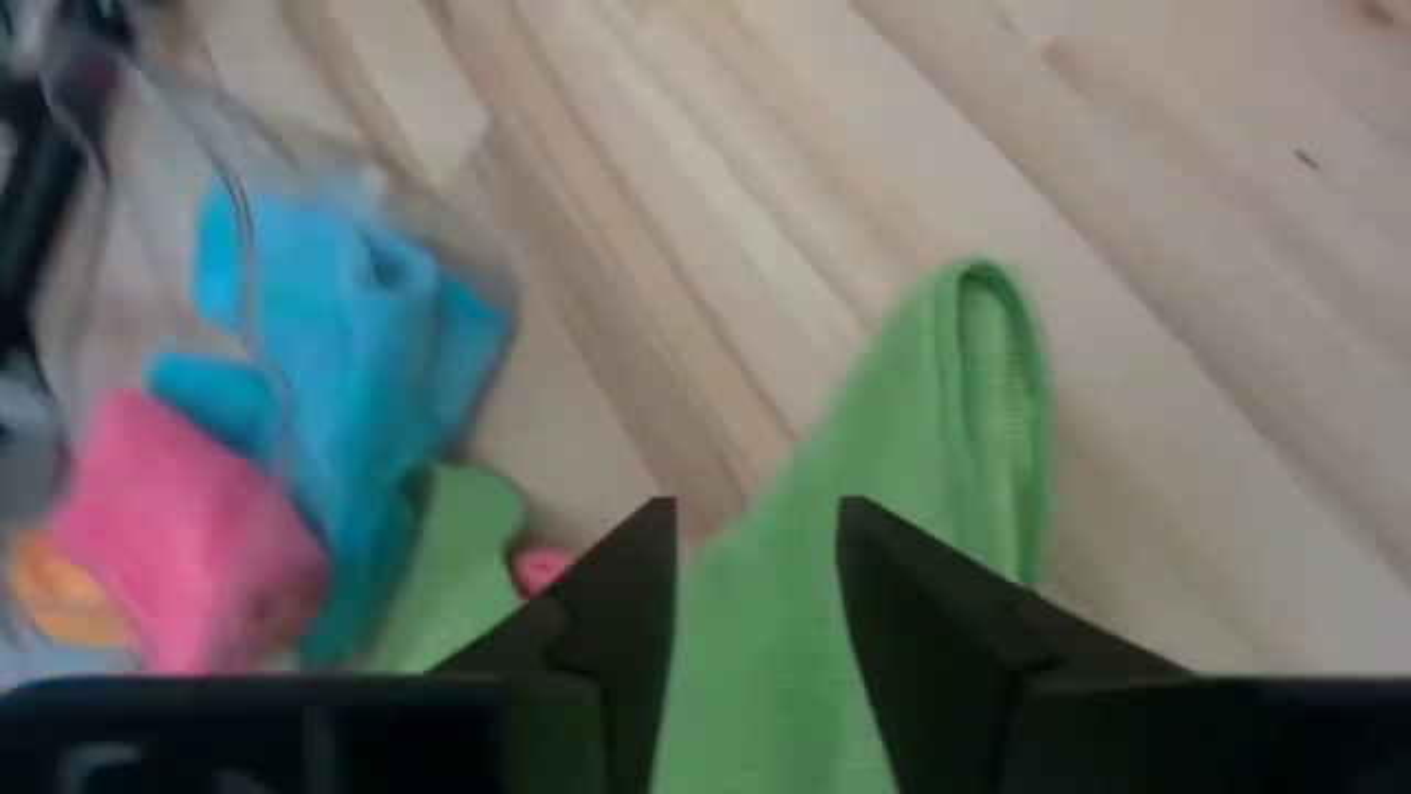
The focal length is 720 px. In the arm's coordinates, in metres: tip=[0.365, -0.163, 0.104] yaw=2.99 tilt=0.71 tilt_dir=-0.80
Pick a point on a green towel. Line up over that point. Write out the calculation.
Green towel: pixel (929, 442)
Going straight down, the gripper lands at: (930, 489)
Offset right in the image ≈ 0.000 m
Offset up in the image ≈ 0.011 m
Image right, in the arm's axes = (cos(yaw), sin(yaw)) = (cos(2.99), sin(2.99)) = (-0.989, 0.151)
Image up, in the arm's axes = (-sin(yaw), cos(yaw)) = (-0.151, -0.989)
Move = offset right × image right + offset up × image up = 0.000 × (-0.989, 0.151) + 0.011 × (-0.151, -0.989) = (-0.002, -0.011) m
Goal = tip + move = (0.365, -0.163) + (-0.002, -0.011) = (0.363, -0.174) m
Distance to move = √((-0.002)² + (-0.011)²) = 0.011 m
Lined up before moving (within 0.02 m)? 0.011 < 0.02, so yes
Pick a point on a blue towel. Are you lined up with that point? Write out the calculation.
Blue towel: pixel (384, 340)
Going straight down, the gripper lands at: (930, 489)
Offset right in the image ≈ -0.172 m
Offset up in the image ≈ 0.045 m
Image right, in the arm's axes = (cos(yaw), sin(yaw)) = (cos(2.99), sin(2.99)) = (-0.989, 0.151)
Image up, in the arm's axes = (-sin(yaw), cos(yaw)) = (-0.151, -0.989)
Move = offset right × image right + offset up × image up = -0.172 × (-0.989, 0.151) + 0.045 × (-0.151, -0.989) = (0.163, -0.070) m
Goal = tip + move = (0.365, -0.163) + (0.163, -0.070) = (0.528, -0.233) m
Distance to move = √(0.163² + (-0.070)²) = 0.177 m
Lined up (within 0.02 m)? 0.177 ≥ 0.02, so no
